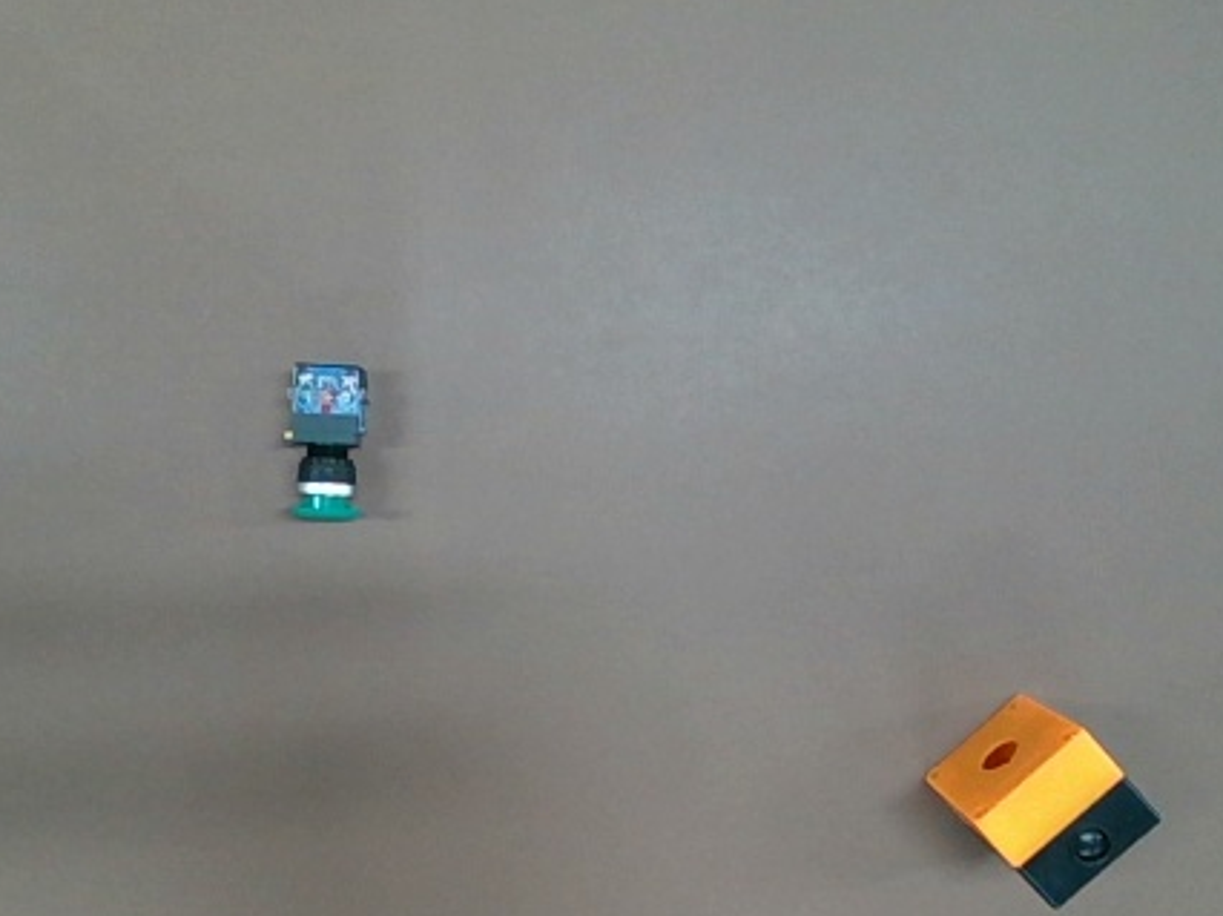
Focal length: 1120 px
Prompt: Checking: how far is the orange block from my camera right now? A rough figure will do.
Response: 56 centimetres.

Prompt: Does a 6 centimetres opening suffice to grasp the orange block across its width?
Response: No.

